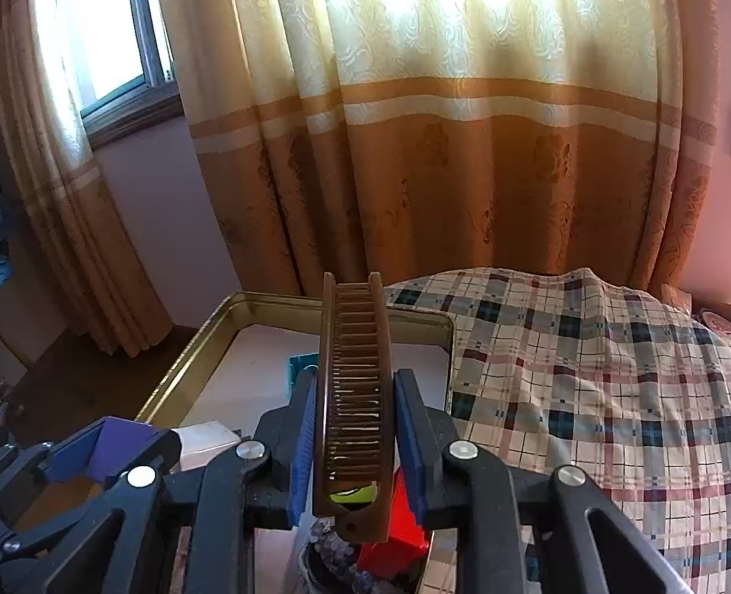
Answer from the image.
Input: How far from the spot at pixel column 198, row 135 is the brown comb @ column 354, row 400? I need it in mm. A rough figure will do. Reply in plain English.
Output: The spot at pixel column 198, row 135 lies at a distance from the brown comb @ column 354, row 400 of about 687 mm.
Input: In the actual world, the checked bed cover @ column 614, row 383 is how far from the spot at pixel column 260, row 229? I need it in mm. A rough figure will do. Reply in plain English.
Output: The spot at pixel column 260, row 229 lies at a distance from the checked bed cover @ column 614, row 383 of about 630 mm.
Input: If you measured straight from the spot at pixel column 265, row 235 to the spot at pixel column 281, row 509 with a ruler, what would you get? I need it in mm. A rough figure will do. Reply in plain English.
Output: Taking depth into account, the spot at pixel column 265, row 235 and the spot at pixel column 281, row 509 are 668 mm apart.
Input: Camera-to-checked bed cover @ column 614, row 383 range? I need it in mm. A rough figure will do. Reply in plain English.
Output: The picture puts the checked bed cover @ column 614, row 383 at a depth of 247 mm.
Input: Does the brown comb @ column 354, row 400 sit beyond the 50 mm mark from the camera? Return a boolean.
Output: true
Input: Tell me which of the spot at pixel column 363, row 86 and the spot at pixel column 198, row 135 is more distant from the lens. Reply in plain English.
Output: Given the spot at pixel column 363, row 86 and the spot at pixel column 198, row 135, the farther one from the lens is the spot at pixel column 198, row 135.
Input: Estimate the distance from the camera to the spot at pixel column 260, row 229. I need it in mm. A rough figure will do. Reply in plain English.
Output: From the viewpoint of this photo, the spot at pixel column 260, row 229 is 678 mm away.
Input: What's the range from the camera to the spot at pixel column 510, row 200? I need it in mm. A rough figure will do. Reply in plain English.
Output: The camera is separated from the spot at pixel column 510, row 200 by 572 mm.
